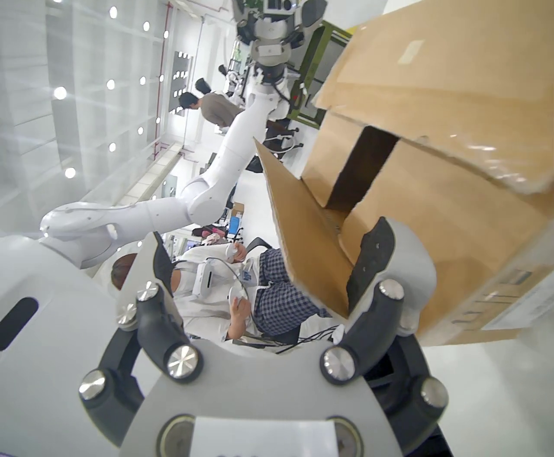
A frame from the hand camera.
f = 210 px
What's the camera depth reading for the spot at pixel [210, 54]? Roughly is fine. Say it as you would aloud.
five hundred eighteen centimetres
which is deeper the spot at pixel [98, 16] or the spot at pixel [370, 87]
the spot at pixel [98, 16]
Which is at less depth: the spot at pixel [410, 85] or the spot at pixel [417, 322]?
the spot at pixel [417, 322]
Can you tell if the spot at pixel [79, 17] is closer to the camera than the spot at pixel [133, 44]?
yes
